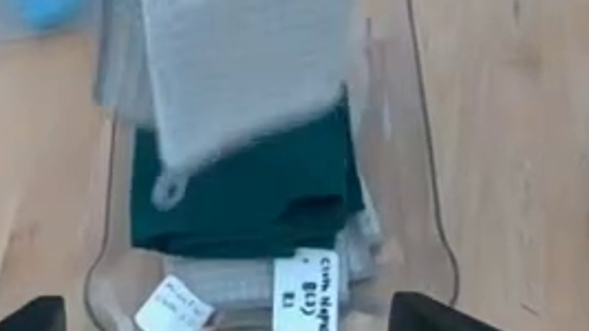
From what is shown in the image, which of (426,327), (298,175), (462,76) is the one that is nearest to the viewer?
(426,327)

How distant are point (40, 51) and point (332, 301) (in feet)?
0.959

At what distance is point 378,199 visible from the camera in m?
0.454

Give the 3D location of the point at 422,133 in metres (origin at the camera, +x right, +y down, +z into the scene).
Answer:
(0.077, -0.020, 0.473)

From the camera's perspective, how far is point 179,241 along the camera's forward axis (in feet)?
1.285

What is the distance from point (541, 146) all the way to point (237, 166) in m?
0.187

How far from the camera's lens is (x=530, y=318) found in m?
0.415

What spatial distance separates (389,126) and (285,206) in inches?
4.55

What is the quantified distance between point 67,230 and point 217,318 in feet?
0.406

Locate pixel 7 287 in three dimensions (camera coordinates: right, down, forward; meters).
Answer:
(-0.185, 0.079, 0.437)

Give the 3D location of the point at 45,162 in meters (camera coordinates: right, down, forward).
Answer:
(-0.173, -0.003, 0.478)

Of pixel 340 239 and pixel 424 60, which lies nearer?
pixel 340 239

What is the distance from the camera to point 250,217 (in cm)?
39.4

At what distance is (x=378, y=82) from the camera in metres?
0.492

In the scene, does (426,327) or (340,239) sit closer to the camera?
(426,327)

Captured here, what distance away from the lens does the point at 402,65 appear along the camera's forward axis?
49.6 centimetres

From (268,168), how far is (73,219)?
14.7cm

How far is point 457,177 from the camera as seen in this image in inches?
17.98

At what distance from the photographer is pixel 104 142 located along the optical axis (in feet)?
1.584

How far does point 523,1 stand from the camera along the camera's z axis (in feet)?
1.685

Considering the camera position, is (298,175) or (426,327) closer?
(426,327)

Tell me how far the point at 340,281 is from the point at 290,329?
0.130 ft

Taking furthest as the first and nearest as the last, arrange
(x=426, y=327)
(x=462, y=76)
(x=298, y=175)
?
(x=462, y=76)
(x=298, y=175)
(x=426, y=327)
